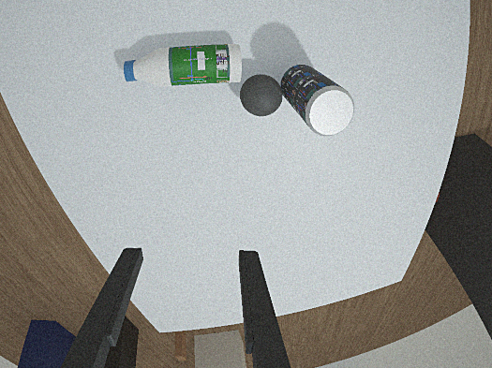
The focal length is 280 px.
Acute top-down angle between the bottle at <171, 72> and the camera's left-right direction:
2°
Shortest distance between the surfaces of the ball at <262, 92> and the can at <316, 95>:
5 millimetres
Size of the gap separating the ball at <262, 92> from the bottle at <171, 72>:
7 millimetres
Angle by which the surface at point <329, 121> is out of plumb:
90°
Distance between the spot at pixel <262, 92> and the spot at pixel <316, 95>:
81 millimetres
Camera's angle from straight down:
37°
